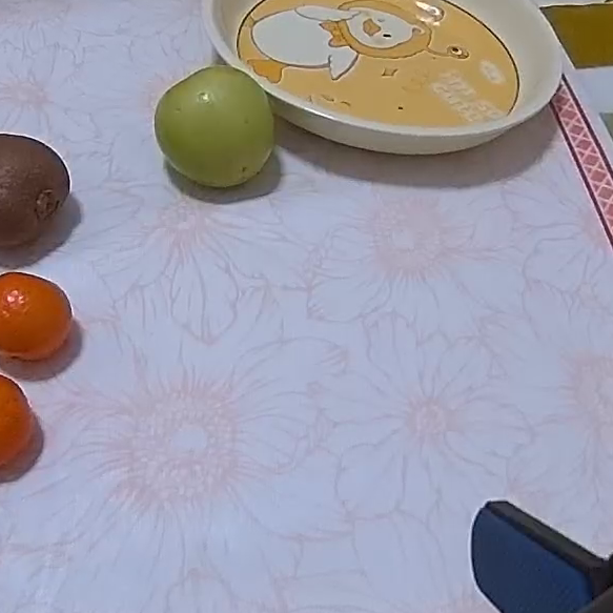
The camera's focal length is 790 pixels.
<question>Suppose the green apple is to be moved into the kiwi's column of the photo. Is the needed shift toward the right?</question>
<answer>no</answer>
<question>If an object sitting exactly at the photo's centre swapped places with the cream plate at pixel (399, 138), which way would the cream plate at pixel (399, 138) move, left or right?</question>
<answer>left</answer>
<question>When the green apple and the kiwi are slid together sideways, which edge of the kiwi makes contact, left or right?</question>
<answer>right</answer>
